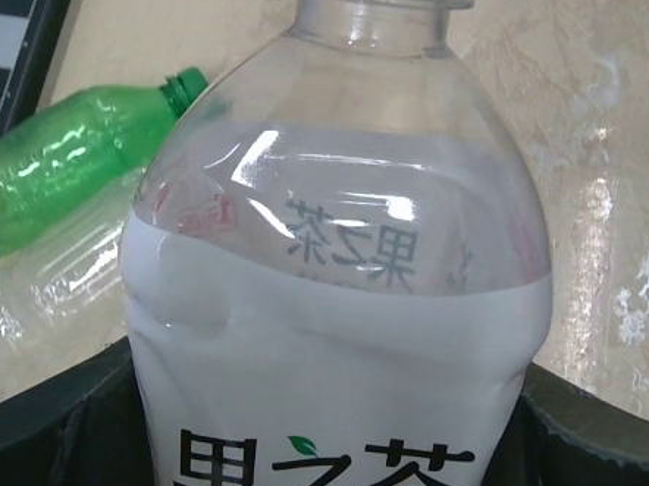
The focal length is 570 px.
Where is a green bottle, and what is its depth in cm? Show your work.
Pixel: (5, 188)
Edges: (51, 107), (94, 192)
Size in the image = sqrt((94 - 51)^2 + (192 - 107)^2) = 95 px
Physical size: about 5.3 cm
Distance = focal length * physical size / size in the image = 570 * 5.3 / 95 = 31.8 cm
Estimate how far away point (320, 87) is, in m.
0.09
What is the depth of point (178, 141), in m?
0.09
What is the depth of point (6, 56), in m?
0.37
